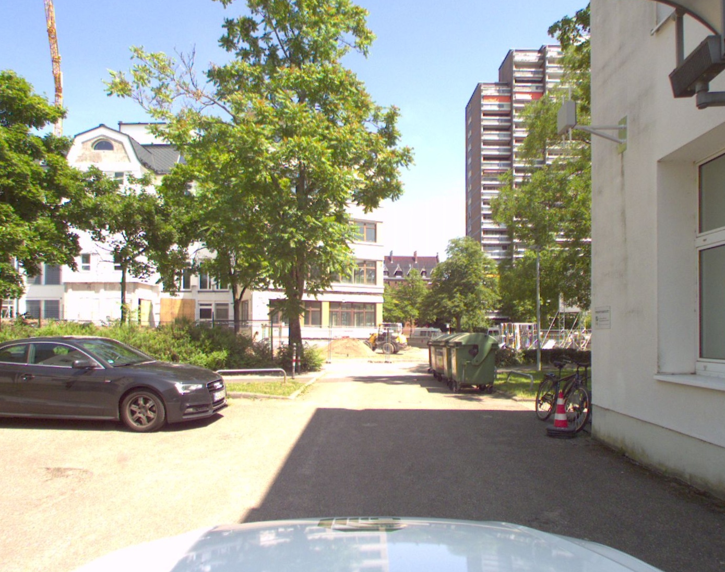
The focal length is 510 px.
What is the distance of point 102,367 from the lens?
24.0ft

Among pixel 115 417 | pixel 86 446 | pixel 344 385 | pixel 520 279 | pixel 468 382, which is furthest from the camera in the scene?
pixel 520 279

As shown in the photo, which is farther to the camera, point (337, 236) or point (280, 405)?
point (337, 236)

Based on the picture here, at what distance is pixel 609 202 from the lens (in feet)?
21.6

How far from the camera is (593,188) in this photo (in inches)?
278

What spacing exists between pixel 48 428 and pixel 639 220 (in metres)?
8.43

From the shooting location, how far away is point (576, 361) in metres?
7.61

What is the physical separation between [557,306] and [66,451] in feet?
150

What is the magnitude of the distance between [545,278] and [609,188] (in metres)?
17.0

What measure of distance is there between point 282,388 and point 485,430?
20.4 ft

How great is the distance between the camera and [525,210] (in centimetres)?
1855

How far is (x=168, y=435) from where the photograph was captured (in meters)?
6.98

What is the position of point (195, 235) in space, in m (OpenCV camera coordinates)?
(-6.01, -1.75, 18.24)

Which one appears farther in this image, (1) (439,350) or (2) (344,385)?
(1) (439,350)

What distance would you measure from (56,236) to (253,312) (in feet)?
92.2

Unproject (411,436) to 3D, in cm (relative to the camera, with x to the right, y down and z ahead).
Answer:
(66, 207, 690)

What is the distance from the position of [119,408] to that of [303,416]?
290 centimetres

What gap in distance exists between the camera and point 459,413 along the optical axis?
8.92 meters

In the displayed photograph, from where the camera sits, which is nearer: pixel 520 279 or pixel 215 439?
pixel 215 439

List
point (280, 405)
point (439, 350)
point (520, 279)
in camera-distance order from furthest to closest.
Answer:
point (520, 279) > point (439, 350) > point (280, 405)

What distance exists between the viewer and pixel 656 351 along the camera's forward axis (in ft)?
17.8

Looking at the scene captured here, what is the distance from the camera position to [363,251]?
50.1 metres

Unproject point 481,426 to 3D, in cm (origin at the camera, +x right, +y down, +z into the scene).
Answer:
(179, 212, 755)
